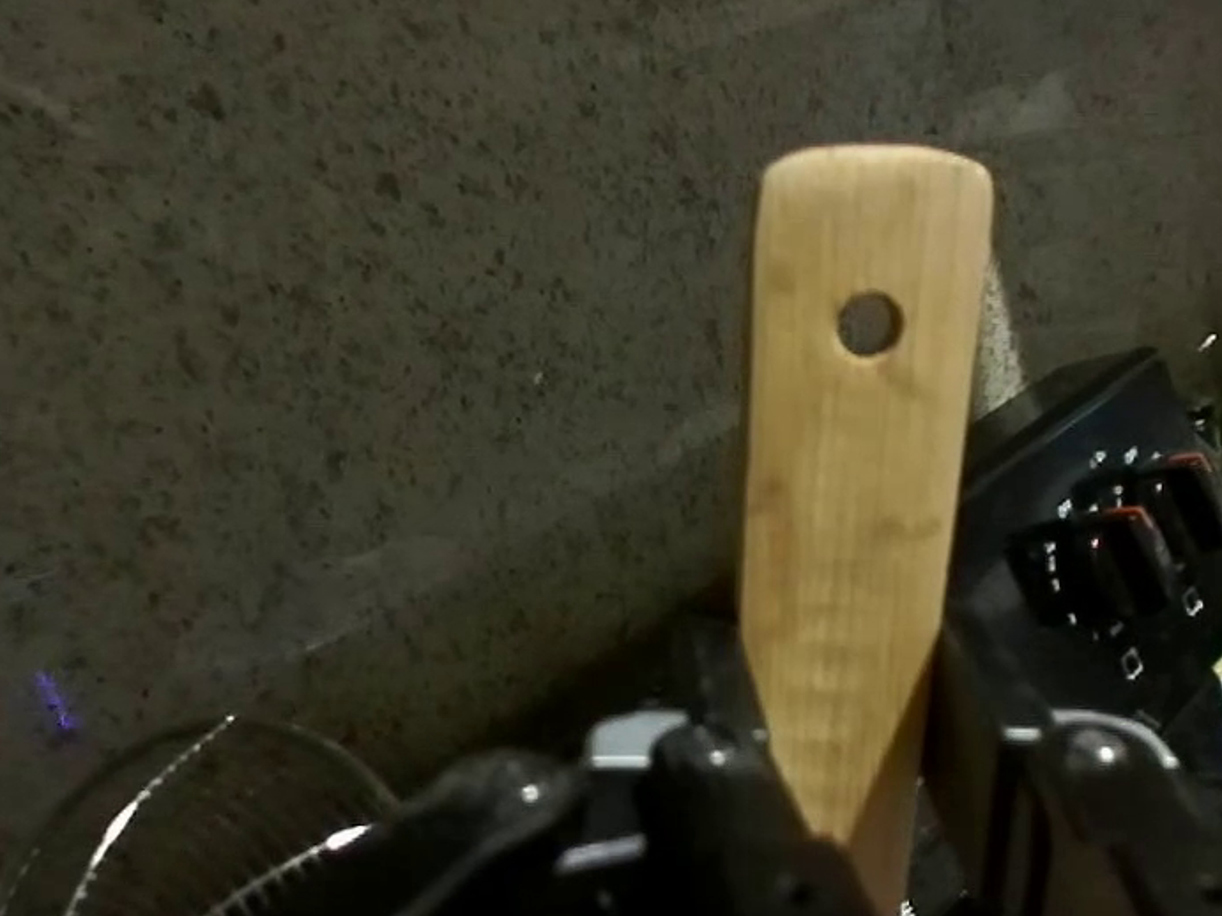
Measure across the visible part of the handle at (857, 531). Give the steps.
Physical span ≈ 2.4 cm
Endpoints: (745, 518), (950, 543)
Apparent span = √((950 - 745)² + (543 - 518)²) = 207 px
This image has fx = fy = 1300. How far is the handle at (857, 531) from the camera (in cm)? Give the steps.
Depth = focal length × physical span / apparent span = 1300 × 2.4 / 207 = 15.1 cm
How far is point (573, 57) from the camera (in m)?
0.534
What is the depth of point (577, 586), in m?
0.548
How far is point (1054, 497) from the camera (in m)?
0.615
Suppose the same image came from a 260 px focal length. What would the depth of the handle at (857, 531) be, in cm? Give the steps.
Depth = focal length × physical span / apparent span = 260 × 2.4 / 207 = 3.0 cm
